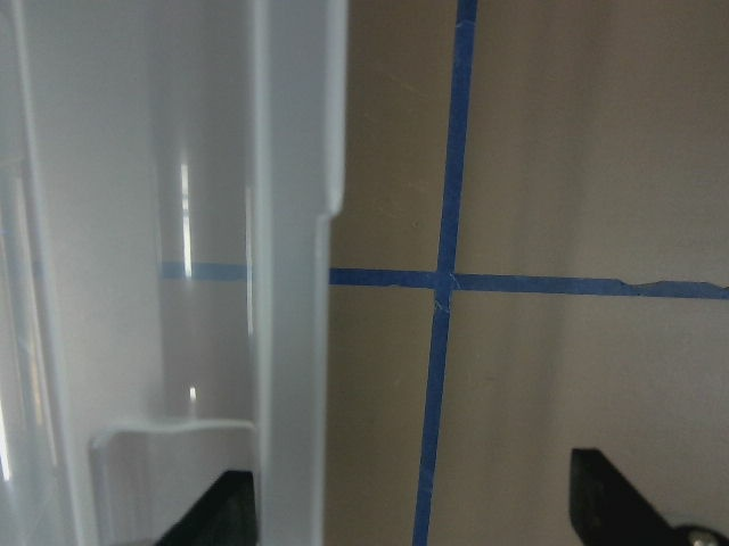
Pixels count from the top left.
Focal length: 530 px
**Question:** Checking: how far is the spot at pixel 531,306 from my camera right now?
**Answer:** 30.7 centimeters.

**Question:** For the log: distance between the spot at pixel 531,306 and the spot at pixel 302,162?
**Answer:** 15.4 centimeters.

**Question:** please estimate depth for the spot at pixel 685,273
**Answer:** 30.4 centimeters.

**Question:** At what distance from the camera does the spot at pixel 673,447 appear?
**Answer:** 33.4 centimeters.

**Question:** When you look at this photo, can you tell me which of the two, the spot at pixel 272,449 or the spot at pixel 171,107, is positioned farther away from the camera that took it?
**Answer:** The spot at pixel 272,449.

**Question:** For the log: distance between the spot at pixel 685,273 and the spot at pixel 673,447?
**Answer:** 11.6 centimeters.

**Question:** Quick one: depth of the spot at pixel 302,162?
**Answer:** 28.2 centimeters.

